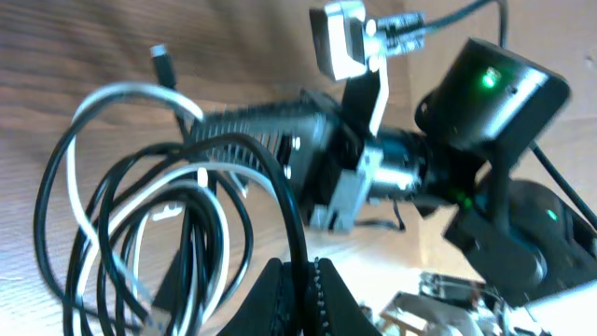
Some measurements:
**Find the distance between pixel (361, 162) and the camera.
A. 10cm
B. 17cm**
B

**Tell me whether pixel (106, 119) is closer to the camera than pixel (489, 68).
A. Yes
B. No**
B

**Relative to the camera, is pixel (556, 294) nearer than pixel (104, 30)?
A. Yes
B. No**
A

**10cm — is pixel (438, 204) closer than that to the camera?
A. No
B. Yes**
A

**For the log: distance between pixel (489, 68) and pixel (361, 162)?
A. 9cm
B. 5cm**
A

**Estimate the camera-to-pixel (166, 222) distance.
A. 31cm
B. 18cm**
A

